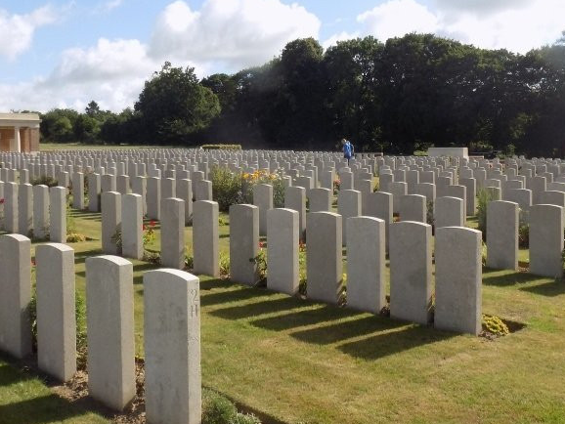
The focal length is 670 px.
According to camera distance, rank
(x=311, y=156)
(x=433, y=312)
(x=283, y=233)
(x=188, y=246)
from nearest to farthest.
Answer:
(x=433, y=312)
(x=283, y=233)
(x=188, y=246)
(x=311, y=156)

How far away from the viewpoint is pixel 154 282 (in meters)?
4.27

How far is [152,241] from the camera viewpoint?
11181 mm

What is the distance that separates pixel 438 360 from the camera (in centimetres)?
533

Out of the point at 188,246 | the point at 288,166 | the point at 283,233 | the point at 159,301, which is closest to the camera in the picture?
the point at 159,301

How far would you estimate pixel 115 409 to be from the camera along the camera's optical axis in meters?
4.66

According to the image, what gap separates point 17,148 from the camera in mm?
49294

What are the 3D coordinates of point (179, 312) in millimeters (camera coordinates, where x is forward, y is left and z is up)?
(4113, 605, -590)

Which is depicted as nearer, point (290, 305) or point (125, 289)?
point (125, 289)

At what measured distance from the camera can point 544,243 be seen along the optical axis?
825 centimetres

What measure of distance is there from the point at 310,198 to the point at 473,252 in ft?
20.2

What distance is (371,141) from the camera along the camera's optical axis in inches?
2234

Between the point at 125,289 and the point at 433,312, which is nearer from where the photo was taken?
the point at 125,289

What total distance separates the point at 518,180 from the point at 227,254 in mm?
7259

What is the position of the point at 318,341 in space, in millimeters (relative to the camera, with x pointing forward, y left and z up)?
(5943, -319, -1124)

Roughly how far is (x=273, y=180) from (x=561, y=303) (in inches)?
344

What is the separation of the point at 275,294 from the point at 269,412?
3192mm

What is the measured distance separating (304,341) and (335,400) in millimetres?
1326

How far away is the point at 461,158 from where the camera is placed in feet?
92.7

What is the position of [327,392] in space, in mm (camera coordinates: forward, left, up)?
(4780, -324, -1255)

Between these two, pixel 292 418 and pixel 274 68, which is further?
pixel 274 68

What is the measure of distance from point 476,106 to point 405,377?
156 feet

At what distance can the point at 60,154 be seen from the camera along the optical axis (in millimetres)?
35135
